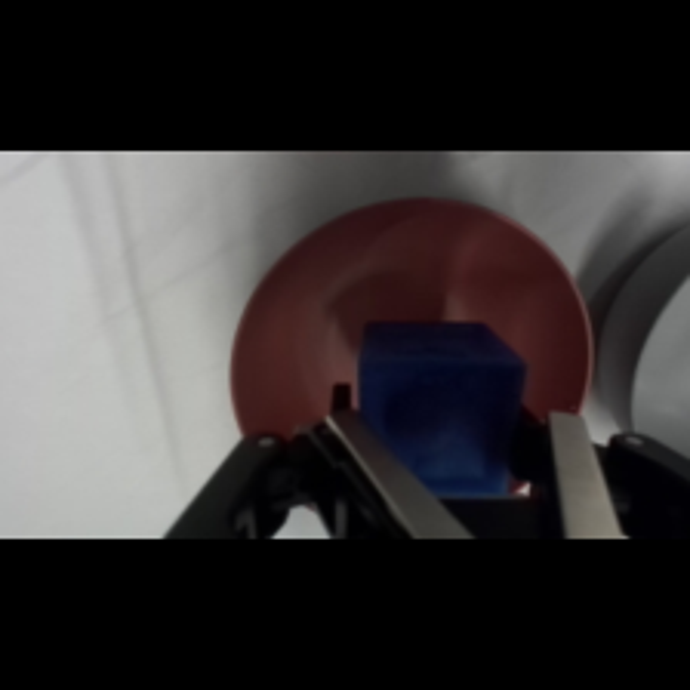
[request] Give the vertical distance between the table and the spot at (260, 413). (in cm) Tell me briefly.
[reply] Relative to the table, the height of the spot at (260, 413) is 4.7 centimeters.
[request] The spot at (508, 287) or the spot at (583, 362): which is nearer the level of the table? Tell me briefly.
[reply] Of the spot at (508, 287) and the spot at (583, 362), the spot at (508, 287) is lower.
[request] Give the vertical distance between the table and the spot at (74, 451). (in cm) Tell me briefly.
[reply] Relative to the table, the height of the spot at (74, 451) is 0.0 centimeters.
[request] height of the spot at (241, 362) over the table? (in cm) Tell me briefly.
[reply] Measured up from the table, the spot at (241, 362) is at 5.4 centimeters.
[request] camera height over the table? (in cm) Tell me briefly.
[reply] The camera is 22.2 centimeters above the table.
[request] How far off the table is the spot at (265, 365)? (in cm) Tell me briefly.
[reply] The spot at (265, 365) is 3.7 centimeters above the table.
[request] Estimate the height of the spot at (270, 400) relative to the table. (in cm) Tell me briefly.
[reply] The spot at (270, 400) is 3.8 centimeters above the table.
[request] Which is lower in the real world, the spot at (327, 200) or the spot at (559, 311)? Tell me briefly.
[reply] The one that's lower is the spot at (327, 200).
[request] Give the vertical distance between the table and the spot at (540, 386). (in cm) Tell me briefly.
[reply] Relative to the table, the height of the spot at (540, 386) is 3.9 centimeters.
